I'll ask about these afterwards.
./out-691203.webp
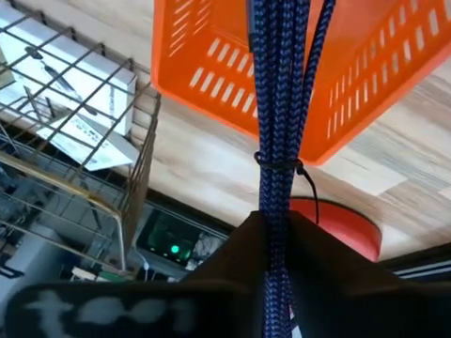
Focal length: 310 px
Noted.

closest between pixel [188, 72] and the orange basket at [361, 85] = The orange basket at [361, 85].
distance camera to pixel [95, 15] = 242 millimetres.
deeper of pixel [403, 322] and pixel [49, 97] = Pixel [49, 97].
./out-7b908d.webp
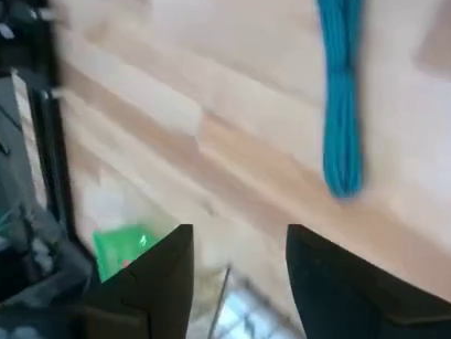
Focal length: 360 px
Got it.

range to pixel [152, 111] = 371 millimetres.
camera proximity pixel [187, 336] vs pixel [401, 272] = Pixel [401, 272].
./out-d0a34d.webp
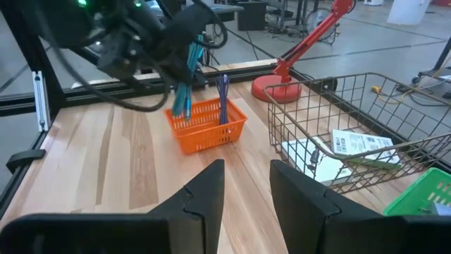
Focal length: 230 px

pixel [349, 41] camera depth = 4071 millimetres.
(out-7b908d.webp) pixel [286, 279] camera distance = 320 millimetres.
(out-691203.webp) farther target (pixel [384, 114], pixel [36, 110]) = Pixel [36, 110].
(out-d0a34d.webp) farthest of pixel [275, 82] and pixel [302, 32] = Pixel [302, 32].
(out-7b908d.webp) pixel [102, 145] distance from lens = 479 millimetres.
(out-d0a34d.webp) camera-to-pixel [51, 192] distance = 390 millimetres.
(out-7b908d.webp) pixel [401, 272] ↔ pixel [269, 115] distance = 141 millimetres.
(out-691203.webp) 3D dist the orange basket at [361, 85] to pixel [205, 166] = 230 millimetres.
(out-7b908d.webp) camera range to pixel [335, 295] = 74 millimetres.
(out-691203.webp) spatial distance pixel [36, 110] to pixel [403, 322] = 457 millimetres.
